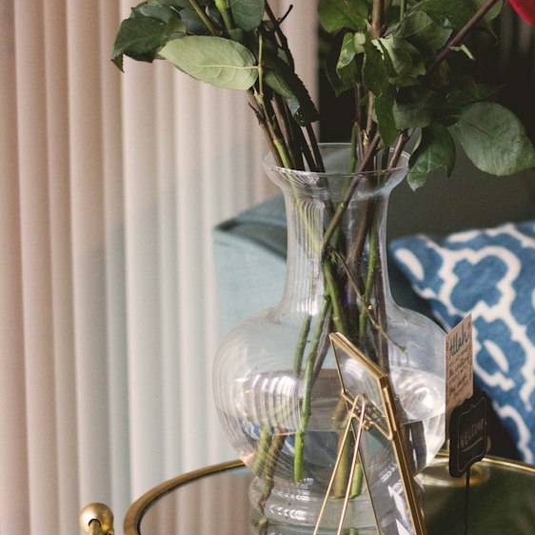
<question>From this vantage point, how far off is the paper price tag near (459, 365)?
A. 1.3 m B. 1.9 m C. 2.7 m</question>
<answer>A</answer>
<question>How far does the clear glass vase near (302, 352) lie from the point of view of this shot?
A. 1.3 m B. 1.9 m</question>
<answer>A</answer>
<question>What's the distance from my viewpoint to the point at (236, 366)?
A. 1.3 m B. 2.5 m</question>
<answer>A</answer>
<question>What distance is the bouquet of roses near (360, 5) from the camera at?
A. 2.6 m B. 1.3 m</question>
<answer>B</answer>
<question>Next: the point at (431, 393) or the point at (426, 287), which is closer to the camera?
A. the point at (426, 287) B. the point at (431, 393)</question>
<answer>B</answer>
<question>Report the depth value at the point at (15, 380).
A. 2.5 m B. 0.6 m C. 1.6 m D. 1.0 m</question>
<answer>C</answer>
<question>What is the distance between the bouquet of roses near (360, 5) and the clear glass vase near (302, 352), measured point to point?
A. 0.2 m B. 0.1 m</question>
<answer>A</answer>
